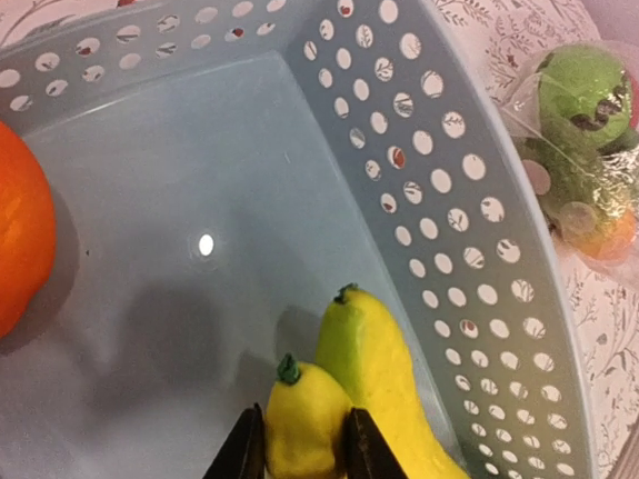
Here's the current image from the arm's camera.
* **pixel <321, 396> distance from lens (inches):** 3.2
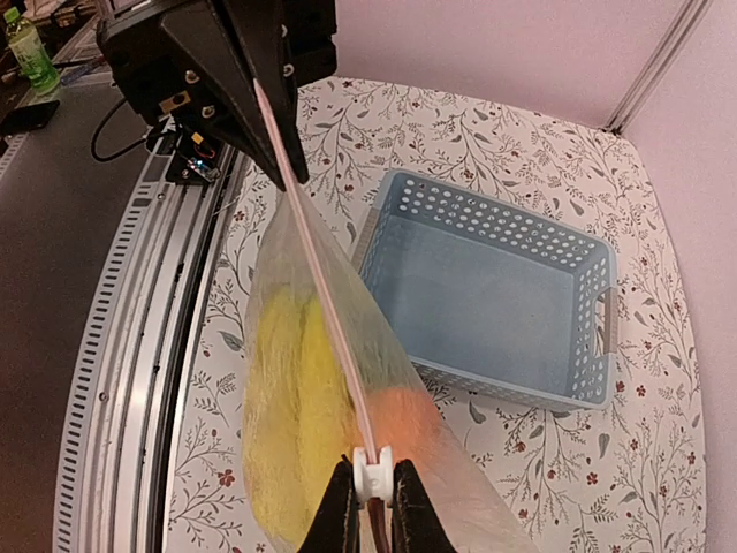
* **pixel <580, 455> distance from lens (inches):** 15.1
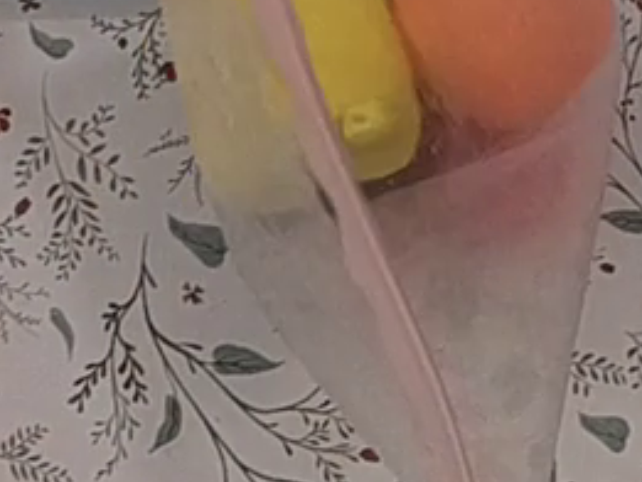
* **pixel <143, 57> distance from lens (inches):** 16.6
